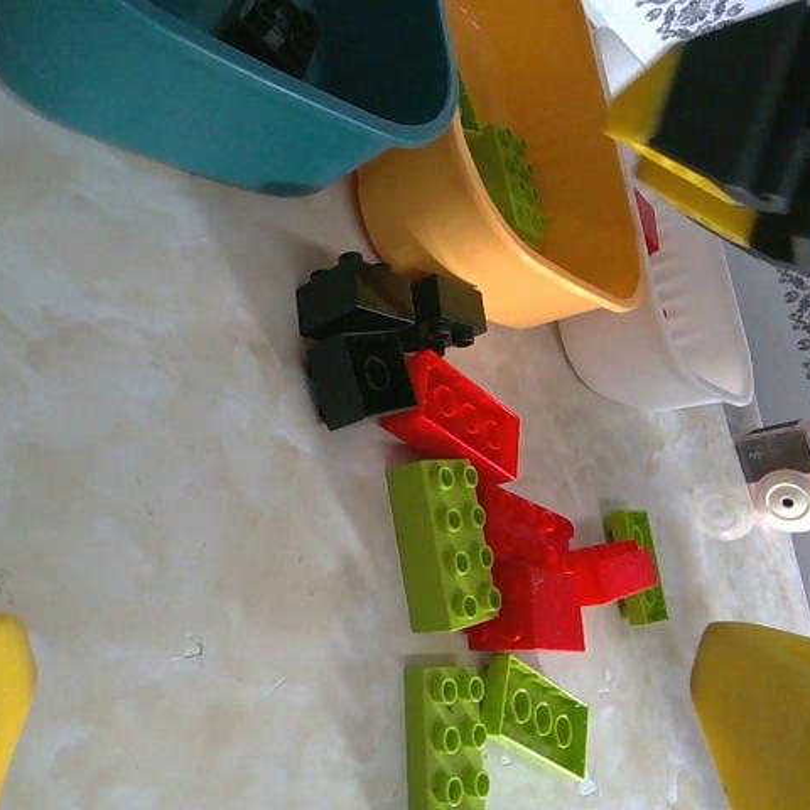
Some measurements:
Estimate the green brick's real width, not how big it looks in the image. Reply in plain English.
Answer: That'd be about 3.5cm.
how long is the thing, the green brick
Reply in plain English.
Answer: close to 6.3cm
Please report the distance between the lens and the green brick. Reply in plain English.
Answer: Maybe 25.0cm.
